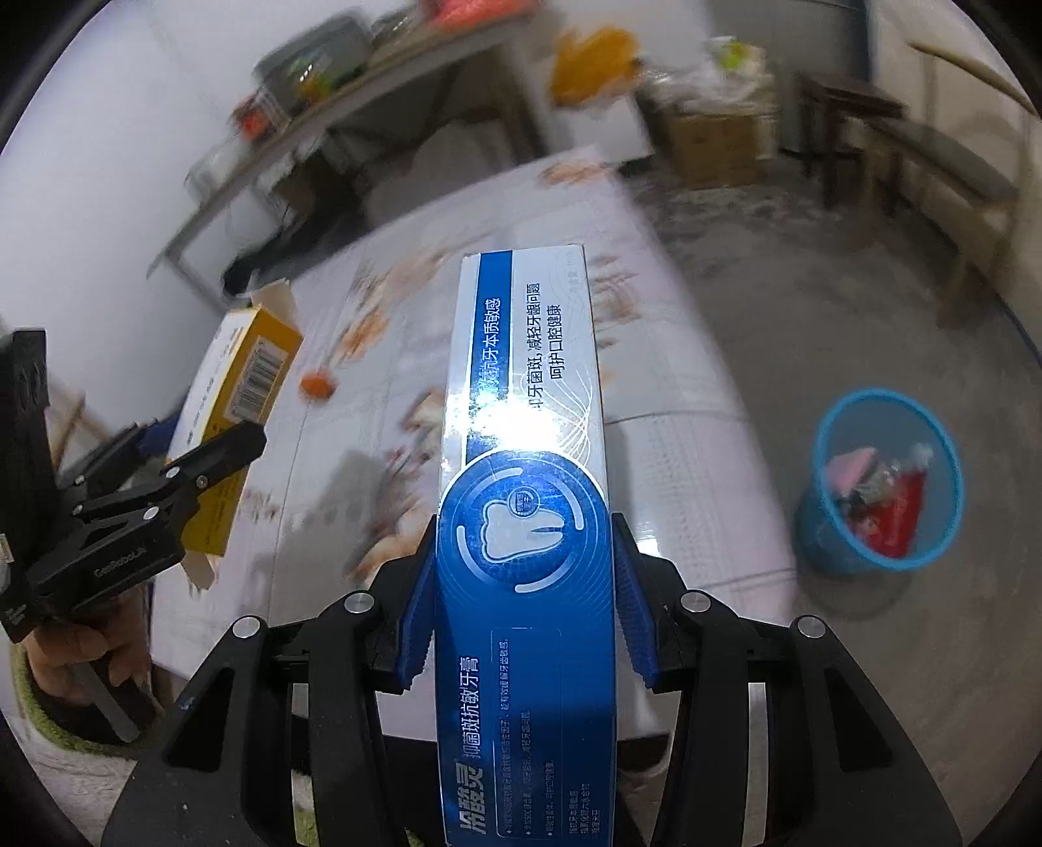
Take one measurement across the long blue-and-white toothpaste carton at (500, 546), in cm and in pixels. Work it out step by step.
Actual size ≈ 4.4 cm
Edge pixels: (436, 547), (611, 545)
Apparent size = √((611 - 436)² + (547 - 545)²) = 175 px
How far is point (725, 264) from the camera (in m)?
0.892
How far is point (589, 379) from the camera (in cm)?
11.2
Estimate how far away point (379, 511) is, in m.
0.240
